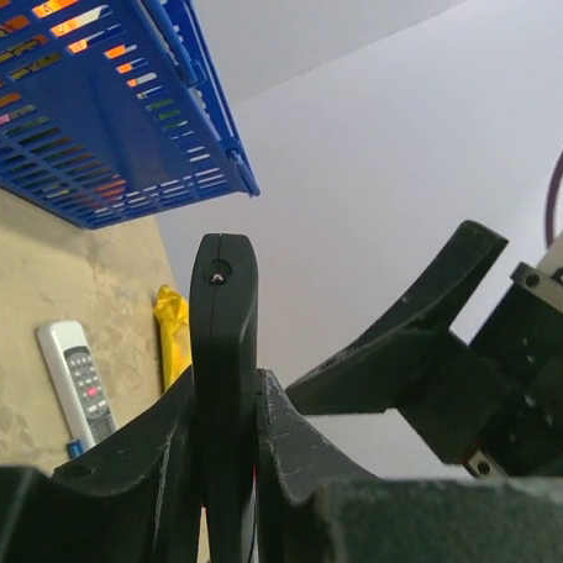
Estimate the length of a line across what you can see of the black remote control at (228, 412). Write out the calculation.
Actual size ≈ 1.4 cm
Edge pixels: (195, 412), (256, 412)
Size in the image = 256 - 195 = 61 px
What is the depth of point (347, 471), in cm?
7.5
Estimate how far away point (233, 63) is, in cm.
82.1
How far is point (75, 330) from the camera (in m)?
0.44
